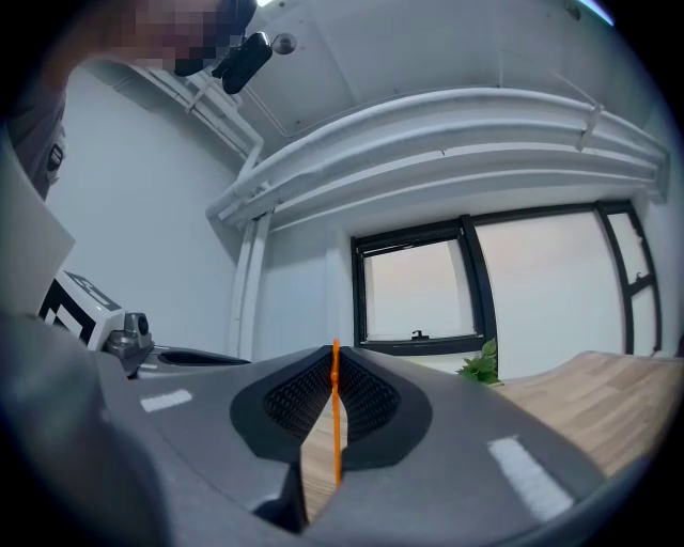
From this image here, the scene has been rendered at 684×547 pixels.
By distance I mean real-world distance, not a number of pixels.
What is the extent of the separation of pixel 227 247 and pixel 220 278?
30.7 cm

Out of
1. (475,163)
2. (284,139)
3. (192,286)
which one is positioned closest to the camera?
(475,163)

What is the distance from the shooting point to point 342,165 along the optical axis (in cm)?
83.8

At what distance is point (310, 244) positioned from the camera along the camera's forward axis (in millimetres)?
1185

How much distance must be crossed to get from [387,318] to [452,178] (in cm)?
104.3

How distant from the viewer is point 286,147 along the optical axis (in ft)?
2.461

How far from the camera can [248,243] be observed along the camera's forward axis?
3.931 ft

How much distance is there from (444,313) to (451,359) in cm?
30.4

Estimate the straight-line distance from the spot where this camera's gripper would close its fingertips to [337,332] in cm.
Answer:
84.7

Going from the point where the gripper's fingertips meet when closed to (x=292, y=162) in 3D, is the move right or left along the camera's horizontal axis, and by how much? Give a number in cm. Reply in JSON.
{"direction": "left", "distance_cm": 27.7}

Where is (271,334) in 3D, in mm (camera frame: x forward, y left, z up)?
(1116, 530, -477)

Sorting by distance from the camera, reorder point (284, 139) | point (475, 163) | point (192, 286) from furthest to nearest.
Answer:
1. point (284, 139)
2. point (192, 286)
3. point (475, 163)

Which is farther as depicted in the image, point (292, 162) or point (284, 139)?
point (284, 139)

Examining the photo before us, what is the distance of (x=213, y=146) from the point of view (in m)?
1.161

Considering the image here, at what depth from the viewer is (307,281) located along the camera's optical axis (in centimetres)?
110.3

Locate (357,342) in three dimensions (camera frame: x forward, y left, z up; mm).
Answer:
(1079, -106, -498)

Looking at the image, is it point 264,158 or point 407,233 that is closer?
point 407,233

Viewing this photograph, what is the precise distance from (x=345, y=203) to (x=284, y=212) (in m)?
0.546

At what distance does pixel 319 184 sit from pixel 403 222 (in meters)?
0.640

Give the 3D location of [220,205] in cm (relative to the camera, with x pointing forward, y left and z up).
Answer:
(106.9, 98.0, 53.3)

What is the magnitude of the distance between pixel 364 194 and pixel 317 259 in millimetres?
571

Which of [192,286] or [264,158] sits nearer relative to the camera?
[192,286]

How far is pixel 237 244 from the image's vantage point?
1462mm

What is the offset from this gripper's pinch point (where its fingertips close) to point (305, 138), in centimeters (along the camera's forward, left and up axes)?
(60.0, 19.2, 76.5)

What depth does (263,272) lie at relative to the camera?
4.387 ft

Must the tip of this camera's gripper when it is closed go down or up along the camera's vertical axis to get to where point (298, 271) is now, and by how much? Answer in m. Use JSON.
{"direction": "up", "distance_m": 0.052}

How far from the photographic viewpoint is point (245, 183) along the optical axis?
90.5 cm
